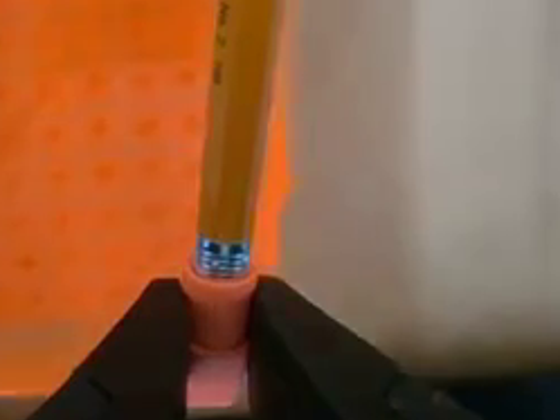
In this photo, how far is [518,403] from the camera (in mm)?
290

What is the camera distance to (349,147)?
0.897 ft

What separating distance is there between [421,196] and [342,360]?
0.21 m

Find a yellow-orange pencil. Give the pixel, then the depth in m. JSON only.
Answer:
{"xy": [239, 30], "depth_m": 0.082}

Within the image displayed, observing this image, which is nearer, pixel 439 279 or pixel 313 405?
pixel 313 405

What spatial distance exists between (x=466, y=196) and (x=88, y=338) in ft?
0.51

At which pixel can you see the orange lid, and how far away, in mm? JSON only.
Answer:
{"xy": [50, 75], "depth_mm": 248}

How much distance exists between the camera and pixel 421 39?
0.857 feet

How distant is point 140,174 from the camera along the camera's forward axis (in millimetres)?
265

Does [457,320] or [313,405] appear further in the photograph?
[457,320]

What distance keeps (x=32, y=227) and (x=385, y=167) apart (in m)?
0.14

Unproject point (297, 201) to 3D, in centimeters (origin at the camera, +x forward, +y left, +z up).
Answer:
(27.9, -0.5, 0.4)

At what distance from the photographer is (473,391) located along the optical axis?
29.6 centimetres

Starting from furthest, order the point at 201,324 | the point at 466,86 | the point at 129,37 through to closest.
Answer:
the point at 466,86
the point at 129,37
the point at 201,324

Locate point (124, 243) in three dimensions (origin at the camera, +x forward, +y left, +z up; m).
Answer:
(0.274, 0.060, -0.013)

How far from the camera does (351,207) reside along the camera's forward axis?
0.28m

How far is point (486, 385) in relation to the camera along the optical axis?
0.992 ft

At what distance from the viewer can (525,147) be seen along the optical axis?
11.02 inches
